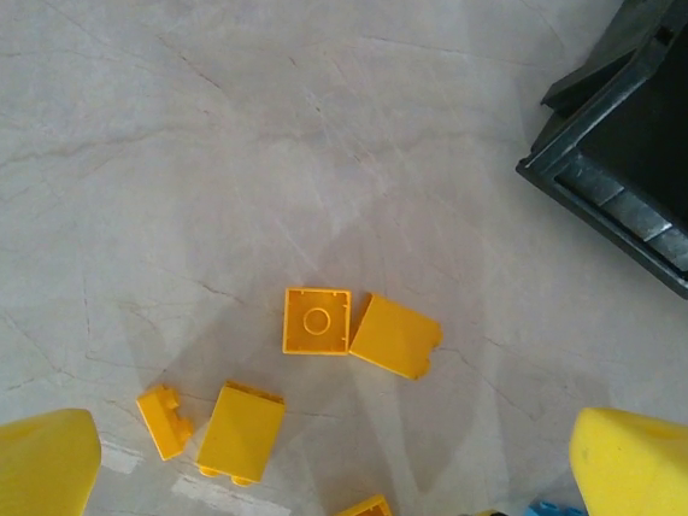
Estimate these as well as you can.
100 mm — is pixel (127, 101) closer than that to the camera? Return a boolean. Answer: False
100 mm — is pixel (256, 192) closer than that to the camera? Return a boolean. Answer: False
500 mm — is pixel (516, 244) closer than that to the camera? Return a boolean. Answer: True
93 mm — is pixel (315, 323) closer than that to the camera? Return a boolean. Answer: False
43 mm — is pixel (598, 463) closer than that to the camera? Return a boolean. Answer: False
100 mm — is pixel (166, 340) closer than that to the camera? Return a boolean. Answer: False
